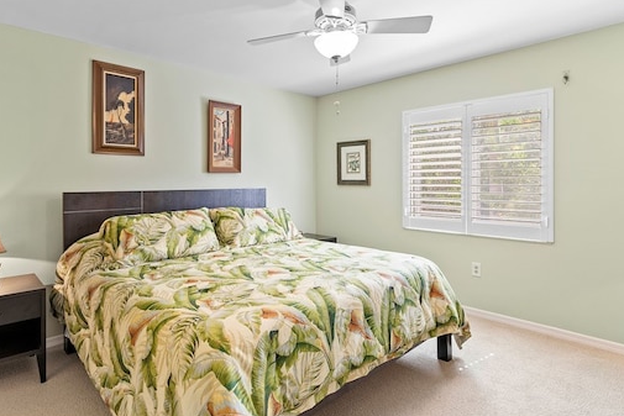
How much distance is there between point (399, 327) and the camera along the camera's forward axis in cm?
238

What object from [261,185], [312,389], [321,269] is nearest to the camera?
[312,389]

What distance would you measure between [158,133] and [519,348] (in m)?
3.55

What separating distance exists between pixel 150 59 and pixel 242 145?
1282 mm

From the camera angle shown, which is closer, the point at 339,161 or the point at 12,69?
the point at 12,69

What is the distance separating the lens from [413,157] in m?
4.13

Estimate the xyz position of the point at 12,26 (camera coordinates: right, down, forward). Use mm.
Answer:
(-2195, -1333, 2594)

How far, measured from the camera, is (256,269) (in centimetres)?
250

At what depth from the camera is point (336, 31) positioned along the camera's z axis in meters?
2.16

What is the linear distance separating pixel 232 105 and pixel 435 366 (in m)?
3.07

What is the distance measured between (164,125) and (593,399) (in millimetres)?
3781

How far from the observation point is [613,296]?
9.96 feet

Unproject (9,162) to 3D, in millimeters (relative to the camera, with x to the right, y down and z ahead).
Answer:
(-2217, -336, 2639)

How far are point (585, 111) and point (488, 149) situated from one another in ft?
2.48

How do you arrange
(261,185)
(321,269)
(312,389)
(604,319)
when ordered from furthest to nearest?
(261,185), (604,319), (321,269), (312,389)

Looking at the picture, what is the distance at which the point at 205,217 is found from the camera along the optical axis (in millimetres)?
3227

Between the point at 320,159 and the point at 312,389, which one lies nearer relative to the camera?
the point at 312,389

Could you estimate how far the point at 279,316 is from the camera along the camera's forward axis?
1.77 metres

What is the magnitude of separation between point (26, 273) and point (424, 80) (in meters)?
3.98

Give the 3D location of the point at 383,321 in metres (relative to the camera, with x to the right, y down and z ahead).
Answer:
(0.41, 0.66, 2.27)

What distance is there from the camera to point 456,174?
380cm

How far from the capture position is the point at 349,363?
80.2 inches

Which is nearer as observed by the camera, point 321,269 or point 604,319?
point 321,269
